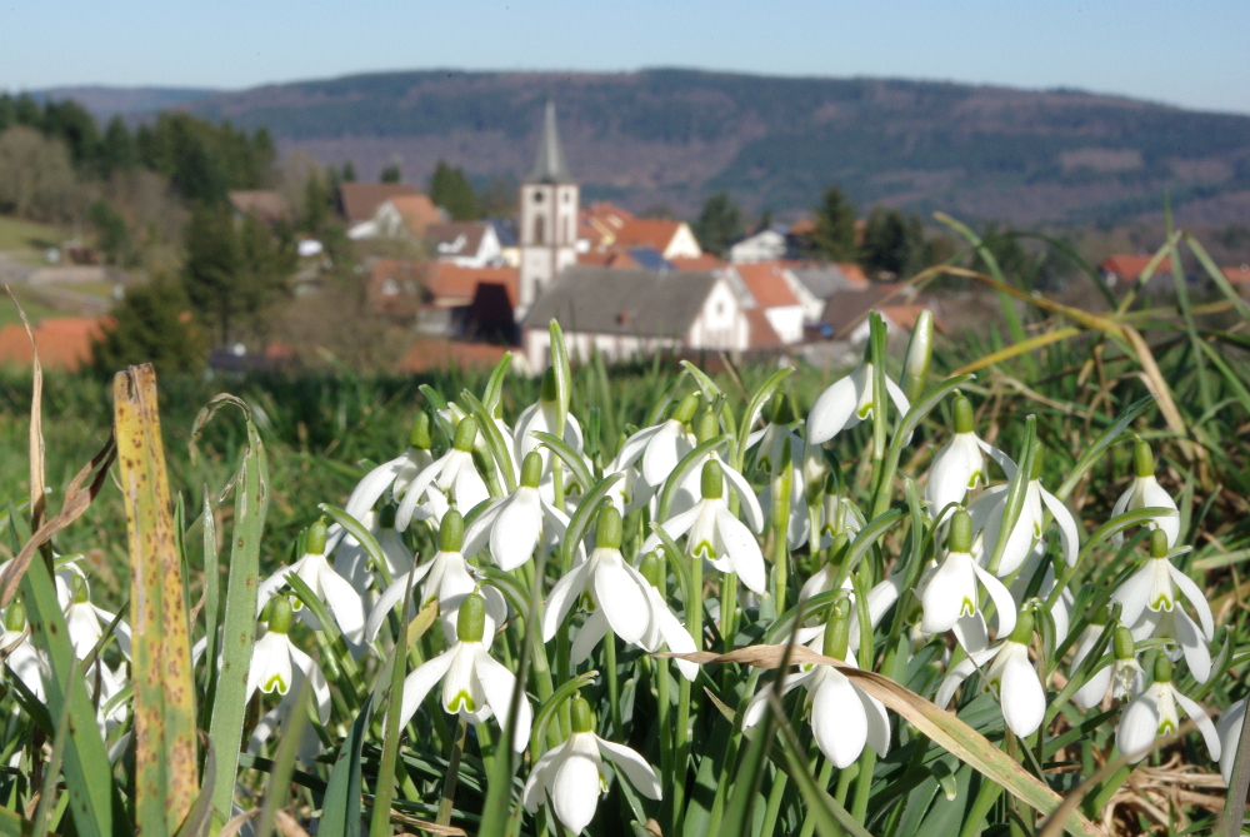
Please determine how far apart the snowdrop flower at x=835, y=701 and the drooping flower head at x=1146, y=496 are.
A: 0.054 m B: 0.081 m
B
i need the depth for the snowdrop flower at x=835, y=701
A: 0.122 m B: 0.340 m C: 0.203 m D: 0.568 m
B
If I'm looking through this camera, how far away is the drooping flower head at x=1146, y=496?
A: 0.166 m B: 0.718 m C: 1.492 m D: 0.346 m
D
